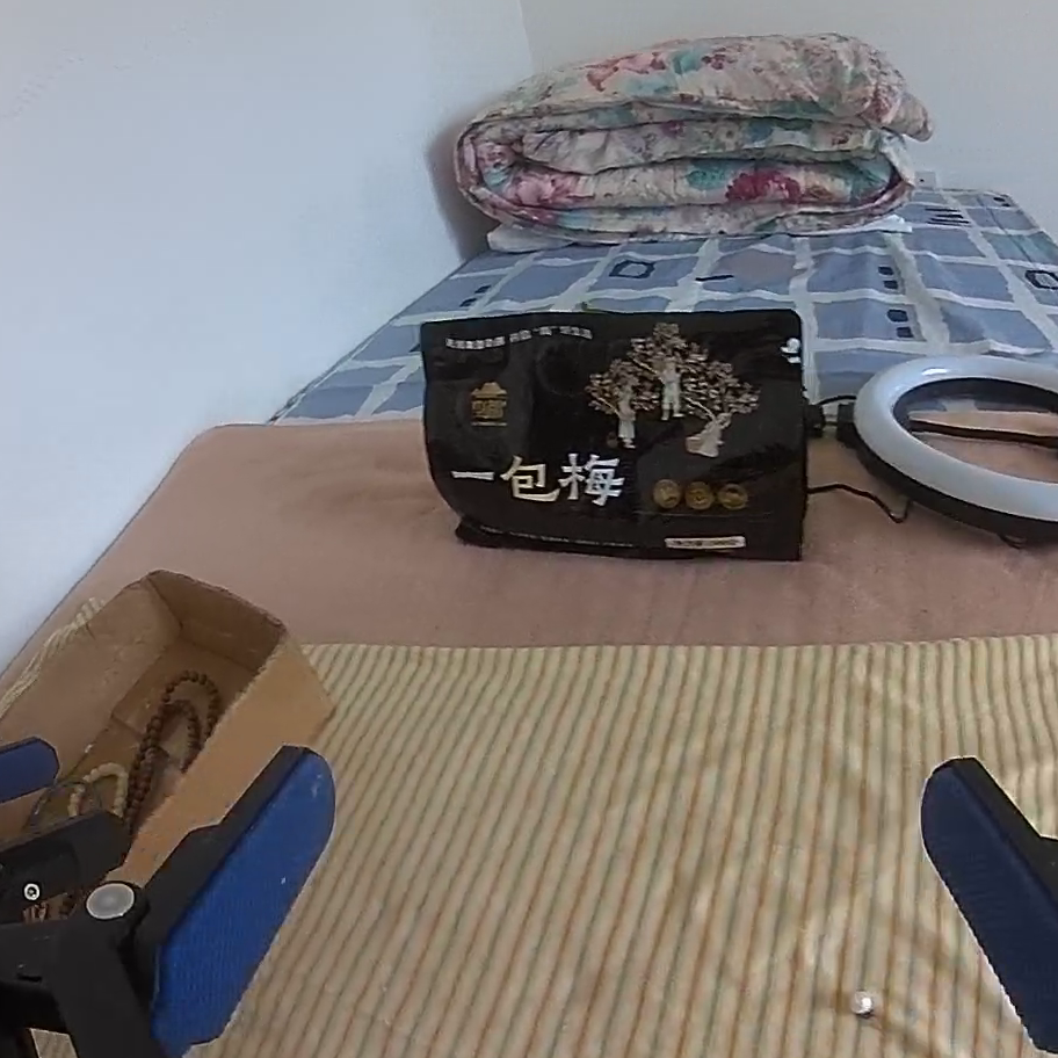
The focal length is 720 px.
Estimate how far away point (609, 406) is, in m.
0.411
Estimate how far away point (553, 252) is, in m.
1.104
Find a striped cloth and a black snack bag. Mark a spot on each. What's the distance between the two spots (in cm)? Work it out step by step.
Striped cloth: pixel (599, 908), depth ≈ 26.9 cm
Black snack bag: pixel (599, 433), depth ≈ 41.9 cm
Difference across the image ≈ 21.7 cm
Depth difference = 41.9 - 26.9 = 15.0 cm
Total distance = sqrt(difference across the image^2 + depth difference^2) = sqrt(21.7^2 + 15.0^2) = 26.4 cm
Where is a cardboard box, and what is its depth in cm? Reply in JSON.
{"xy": [89, 700], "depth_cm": 36.5}
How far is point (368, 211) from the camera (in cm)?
91.6
